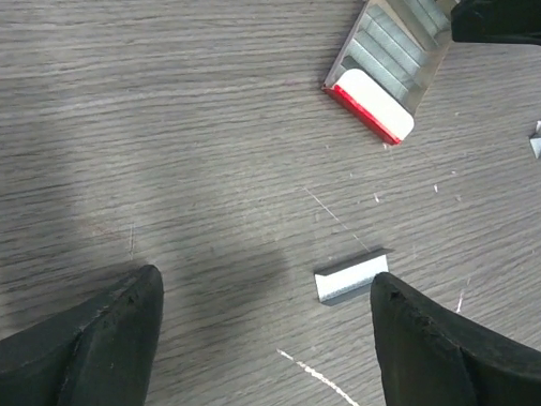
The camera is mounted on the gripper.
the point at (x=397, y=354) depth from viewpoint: 11.4 centimeters
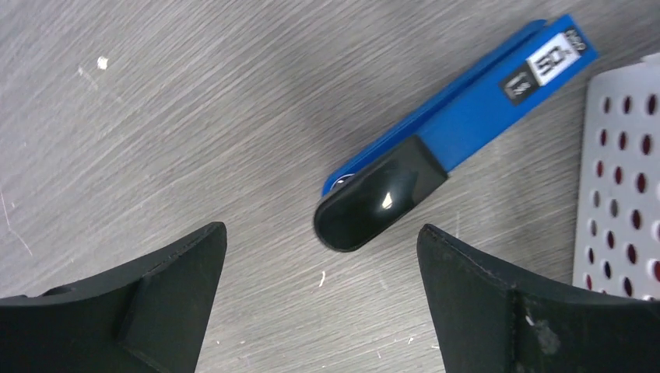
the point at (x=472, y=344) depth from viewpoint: 9.4 centimeters
